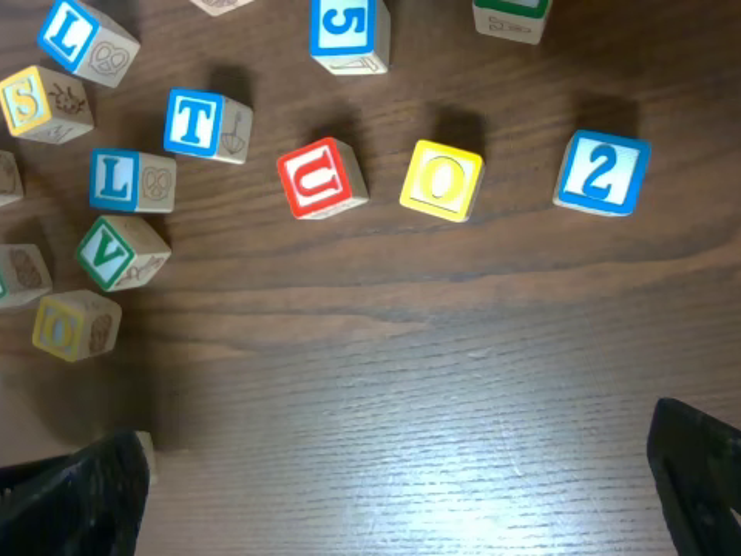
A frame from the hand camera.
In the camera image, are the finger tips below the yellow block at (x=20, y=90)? Yes.
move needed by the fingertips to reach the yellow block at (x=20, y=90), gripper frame You'd move 7.7 in to the left, 2.0 in up and 8.3 in forward.
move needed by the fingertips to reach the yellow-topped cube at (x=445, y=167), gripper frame You'd move 1.1 in to the right, 0.9 in up and 5.7 in forward.
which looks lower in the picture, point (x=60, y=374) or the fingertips In the picture, the fingertips appear lower than point (x=60, y=374).
